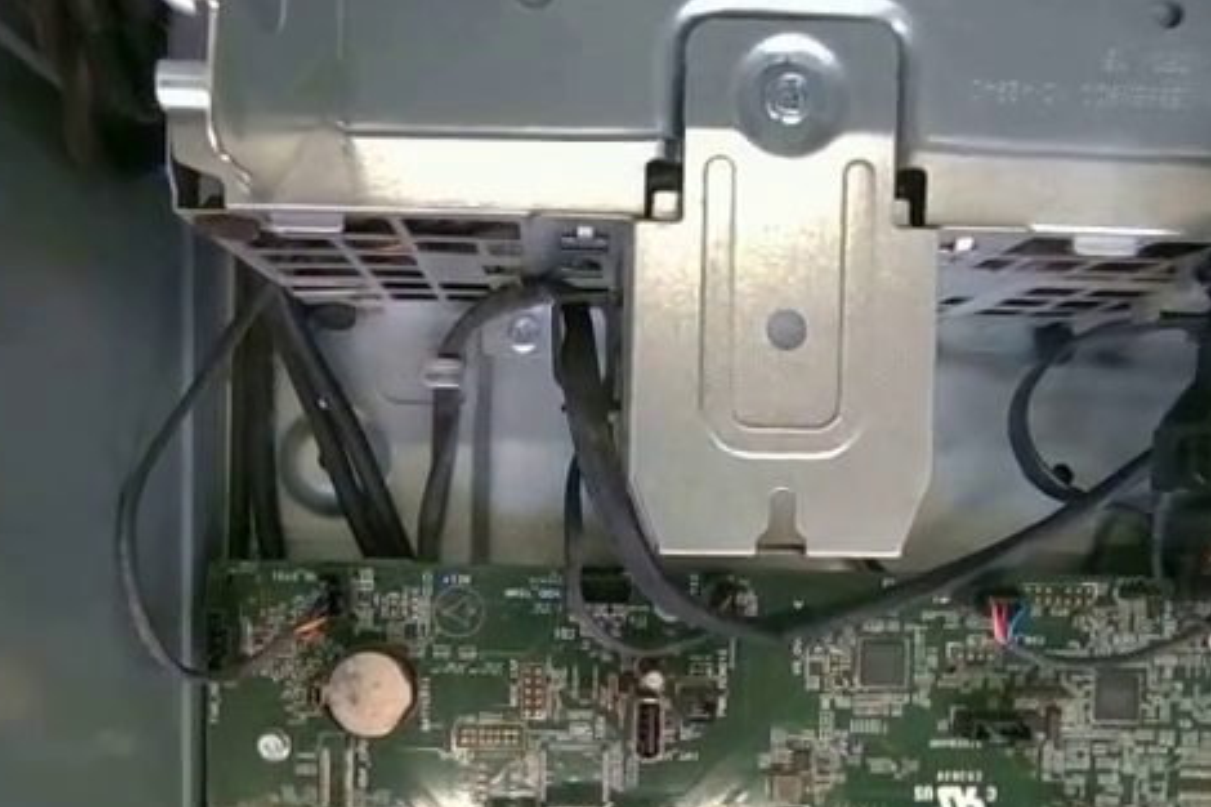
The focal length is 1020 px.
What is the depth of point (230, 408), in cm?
25.7
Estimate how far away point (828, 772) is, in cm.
25.0
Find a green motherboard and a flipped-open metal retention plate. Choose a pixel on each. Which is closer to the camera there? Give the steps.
Green motherboard: pixel (887, 777), depth ≈ 25.0 cm
Flipped-open metal retention plate: pixel (779, 313), depth ≈ 16.2 cm
Depths: 16.2 < 25.0
Answer: flipped-open metal retention plate
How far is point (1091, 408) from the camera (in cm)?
26.2
